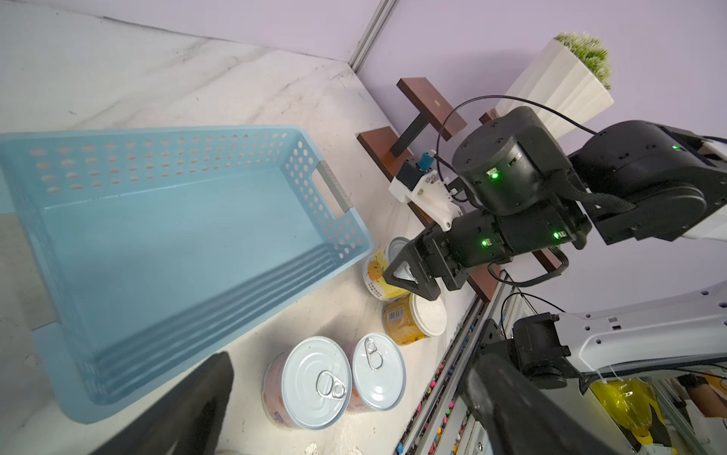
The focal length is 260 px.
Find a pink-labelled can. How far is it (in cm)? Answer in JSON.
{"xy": [375, 354], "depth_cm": 29.9}
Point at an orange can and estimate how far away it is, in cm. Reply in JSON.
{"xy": [415, 316], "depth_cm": 35.1}
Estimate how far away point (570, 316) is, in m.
0.37
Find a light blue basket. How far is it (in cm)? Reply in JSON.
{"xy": [185, 231], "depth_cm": 30.3}
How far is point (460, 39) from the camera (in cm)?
62.3
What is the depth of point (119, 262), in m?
0.26
